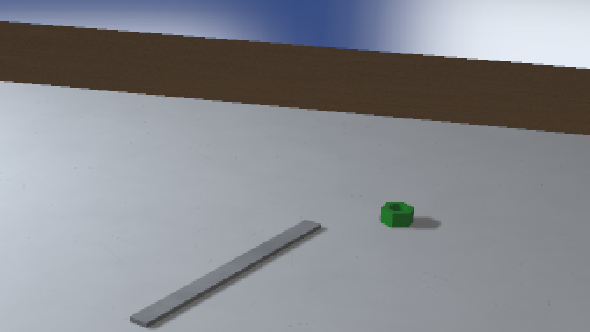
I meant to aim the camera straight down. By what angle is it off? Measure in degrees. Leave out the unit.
71
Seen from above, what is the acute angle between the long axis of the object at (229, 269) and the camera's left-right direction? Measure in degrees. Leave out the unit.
57
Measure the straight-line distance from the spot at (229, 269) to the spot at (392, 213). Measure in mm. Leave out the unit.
172
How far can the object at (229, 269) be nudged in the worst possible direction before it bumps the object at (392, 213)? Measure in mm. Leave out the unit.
55
